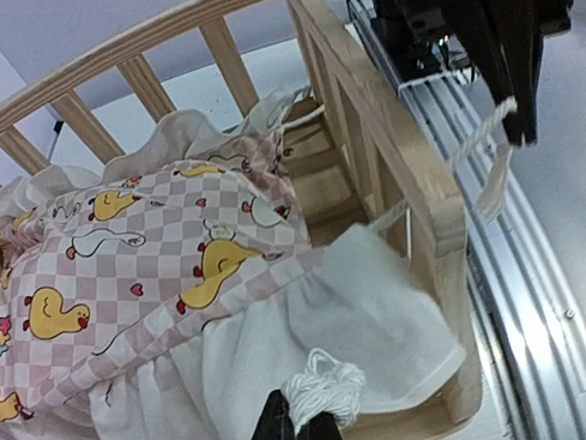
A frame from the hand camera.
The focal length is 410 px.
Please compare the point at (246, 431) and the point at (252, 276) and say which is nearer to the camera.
The point at (246, 431)

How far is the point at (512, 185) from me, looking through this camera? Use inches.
18.2 in

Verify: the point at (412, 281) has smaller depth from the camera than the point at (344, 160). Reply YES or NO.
YES

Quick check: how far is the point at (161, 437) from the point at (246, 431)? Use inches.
3.3 in

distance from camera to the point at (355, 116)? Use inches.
10.9 in

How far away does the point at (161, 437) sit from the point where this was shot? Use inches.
8.5 in

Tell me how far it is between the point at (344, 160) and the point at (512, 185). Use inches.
8.9 in

